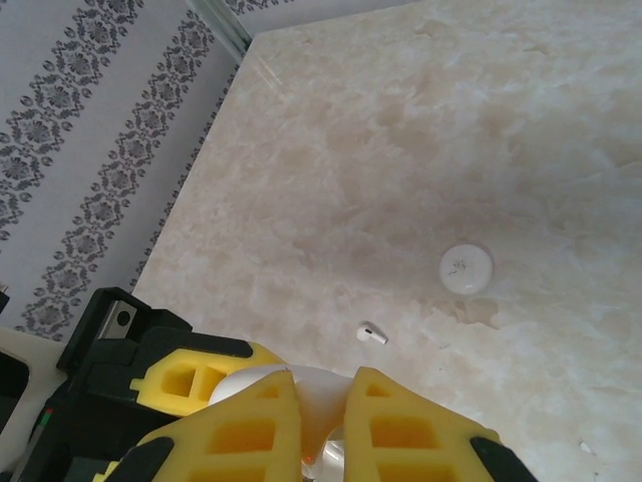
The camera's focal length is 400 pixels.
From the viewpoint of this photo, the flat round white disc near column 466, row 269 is 368 millimetres away.
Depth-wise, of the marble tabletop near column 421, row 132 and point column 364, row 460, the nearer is point column 364, row 460.
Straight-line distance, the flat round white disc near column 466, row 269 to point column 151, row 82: 613 millimetres.
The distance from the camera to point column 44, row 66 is 551 millimetres.
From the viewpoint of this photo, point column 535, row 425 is 315 millimetres away.
